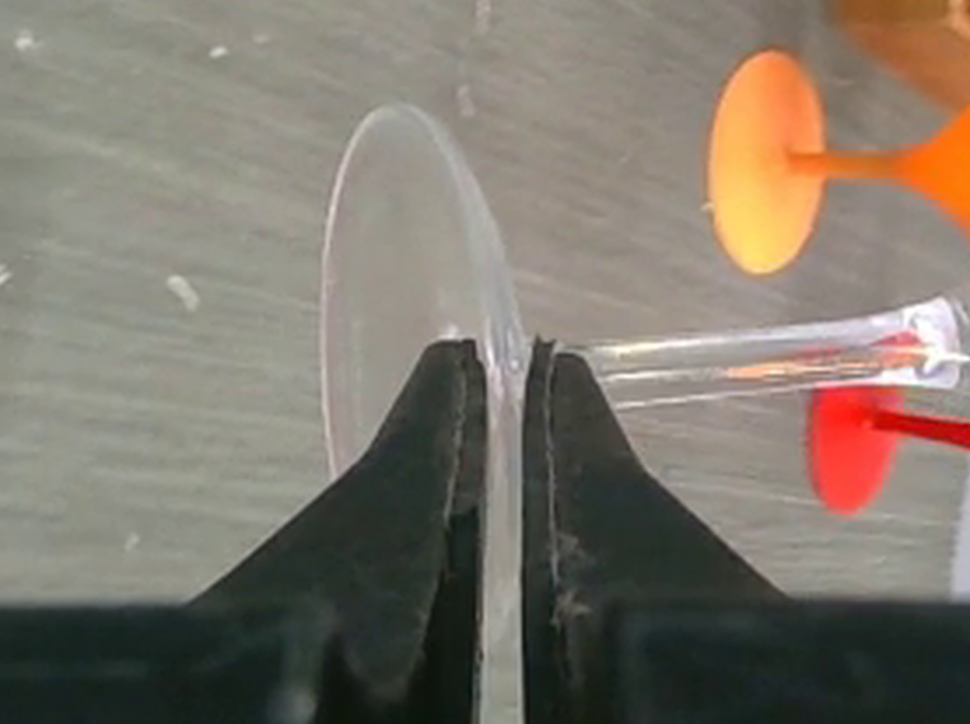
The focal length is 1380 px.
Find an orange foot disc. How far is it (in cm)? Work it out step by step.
Location: (768, 110)
Edge pixels: (765, 50), (765, 274)
Apparent size = 274 − 50 = 224 px
Real size ≈ 7.6 cm
Distance = focal length × real size / apparent size = 1380 × 7.6 / 224 = 46.8 cm
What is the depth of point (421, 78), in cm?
33.6
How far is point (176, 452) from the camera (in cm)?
28.6
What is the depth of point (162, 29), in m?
0.28
